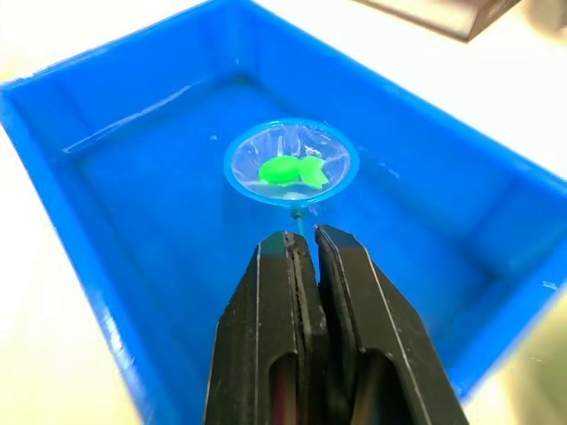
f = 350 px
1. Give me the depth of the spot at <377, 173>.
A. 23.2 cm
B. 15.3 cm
A. 23.2 cm
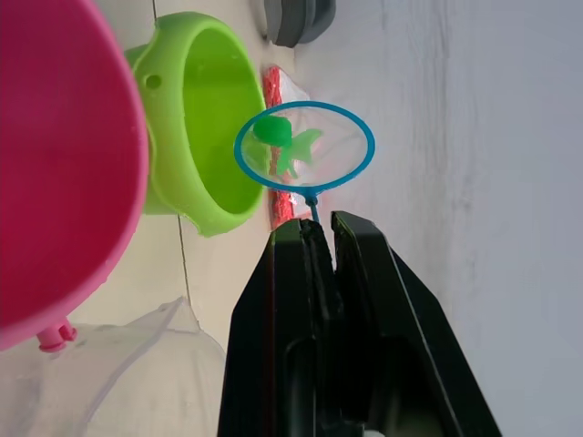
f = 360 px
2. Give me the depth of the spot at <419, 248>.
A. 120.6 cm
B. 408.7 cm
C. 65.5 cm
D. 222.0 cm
C. 65.5 cm
